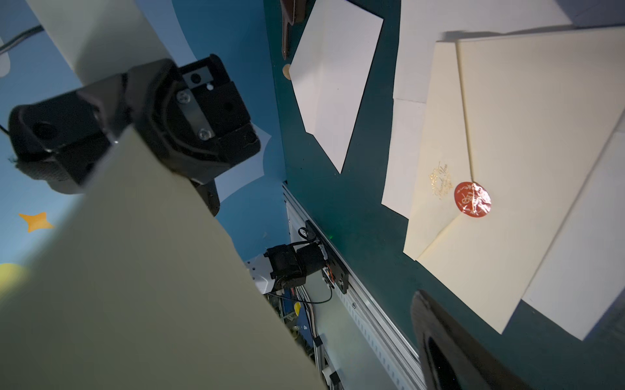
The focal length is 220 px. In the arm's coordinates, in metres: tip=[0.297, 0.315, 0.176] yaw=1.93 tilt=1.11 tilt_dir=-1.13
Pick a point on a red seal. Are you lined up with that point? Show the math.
Red seal: pixel (473, 198)
Where the gripper would land if it went straight down: (521, 202)
Offset right in the image ≈ -0.029 m
Offset up in the image ≈ -0.015 m
Image right, in the arm's axes = (cos(yaw), sin(yaw)) = (cos(1.93), sin(1.93)) = (-0.352, 0.936)
Image up, in the arm's axes = (-sin(yaw), cos(yaw)) = (-0.936, -0.352)
Move = offset right * image right + offset up * image up = -0.029 * (-0.352, 0.936) + (-0.015) * (-0.936, -0.352) = (0.024, -0.022) m
New position = tip + move = (0.297, 0.315) + (0.024, -0.022) = (0.321, 0.293) m
Length of the move = sqrt(0.024^2 + (-0.022)^2) = 0.033 m
Lined up (within 0.02 m)? 0.033 >= 0.02, so no
